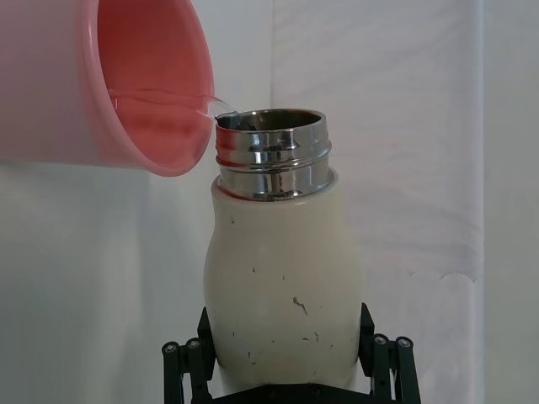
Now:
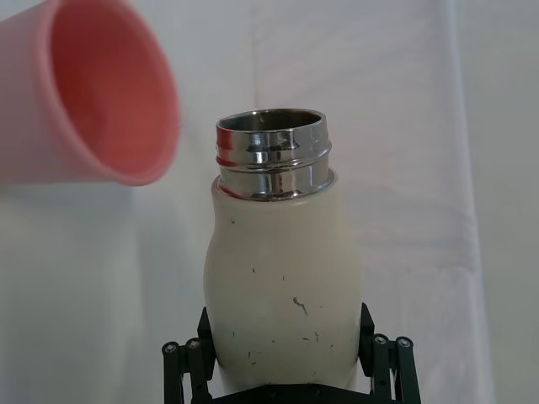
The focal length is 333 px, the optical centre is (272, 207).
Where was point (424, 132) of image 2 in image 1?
[437, 136]
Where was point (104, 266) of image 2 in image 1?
[116, 253]
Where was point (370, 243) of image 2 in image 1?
[375, 244]
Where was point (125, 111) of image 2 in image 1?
[156, 96]
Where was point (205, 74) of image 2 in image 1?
[222, 61]
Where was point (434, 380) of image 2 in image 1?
[428, 383]
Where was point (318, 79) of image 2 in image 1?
[334, 74]
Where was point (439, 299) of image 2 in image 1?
[439, 304]
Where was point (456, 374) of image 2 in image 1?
[450, 378]
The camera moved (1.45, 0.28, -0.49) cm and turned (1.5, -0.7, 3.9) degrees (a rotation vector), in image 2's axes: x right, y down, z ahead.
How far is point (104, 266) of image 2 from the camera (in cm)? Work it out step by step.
Same point in image 1: (116, 253)
Lens distortion: small
Corrected for the turn = (116, 253) rotated by (-1.5, 0.7, -3.9) degrees = (124, 272)
Disparity in x = 124 − 104 = 20 px
Pixels from centre = 124 − 272 = -148 px
Depth = (focal length × move right − pixels from centre × move ahead) ÷ disparity = (333 × 1.45 − (-148) × (-0.49)) ÷ 20 = (482.85 − 72.52) ÷ 20 = 410.33 ÷ 20 = 20.5 cm
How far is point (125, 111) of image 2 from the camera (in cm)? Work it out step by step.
Same point in image 1: (156, 96)
Lens distortion: small
Corrected for the turn = (156, 96) rotated by (-1.5, 0.7, -3.9) degrees = (155, 114)
Disparity in x = 155 − 125 = 30 px
Pixels from centre = 155 − 272 = -117 px
Depth = (focal length × move right − pixels from centre × move ahead) ÷ disparity = (333 × 1.45 − (-117) × (-0.49)) ÷ 30 = (482.85 − 57.33) ÷ 30 = 425.52 ÷ 30 = 14.2 cm
